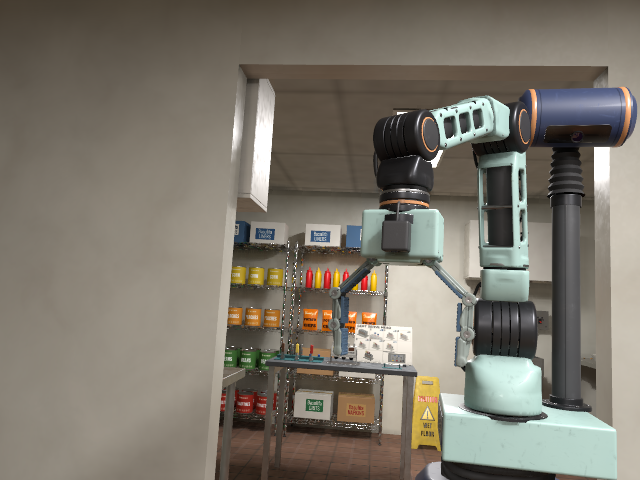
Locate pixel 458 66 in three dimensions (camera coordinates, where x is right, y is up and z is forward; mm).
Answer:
(493, 617, 1823)

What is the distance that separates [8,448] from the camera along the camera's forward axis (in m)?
1.809

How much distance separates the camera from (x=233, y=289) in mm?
5369

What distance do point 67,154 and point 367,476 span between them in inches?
118.07

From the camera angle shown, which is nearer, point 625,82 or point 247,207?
point 625,82

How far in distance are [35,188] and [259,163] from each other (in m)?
0.848

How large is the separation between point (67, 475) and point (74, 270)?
711 mm

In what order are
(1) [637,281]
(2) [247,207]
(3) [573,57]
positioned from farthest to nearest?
1. (2) [247,207]
2. (3) [573,57]
3. (1) [637,281]

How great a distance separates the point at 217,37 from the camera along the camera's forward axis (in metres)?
1.931

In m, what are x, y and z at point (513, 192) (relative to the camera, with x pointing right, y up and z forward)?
(0.337, 0.083, 0.892)

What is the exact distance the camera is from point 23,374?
1.839m

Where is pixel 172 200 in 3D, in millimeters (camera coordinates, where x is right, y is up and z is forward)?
(-537, 144, 1865)

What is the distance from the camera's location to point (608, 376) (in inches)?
65.03

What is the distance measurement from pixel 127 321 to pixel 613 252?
1.670 m

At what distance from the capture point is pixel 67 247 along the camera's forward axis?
6.184ft

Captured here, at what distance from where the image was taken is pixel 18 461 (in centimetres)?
179.9

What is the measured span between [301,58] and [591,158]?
2815mm

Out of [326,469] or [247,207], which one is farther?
[326,469]

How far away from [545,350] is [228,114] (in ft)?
13.966

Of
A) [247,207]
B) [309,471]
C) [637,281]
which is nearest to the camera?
[637,281]

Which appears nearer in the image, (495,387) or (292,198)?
(495,387)

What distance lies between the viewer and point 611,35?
1771 mm

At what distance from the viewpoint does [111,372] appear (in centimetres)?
180.5
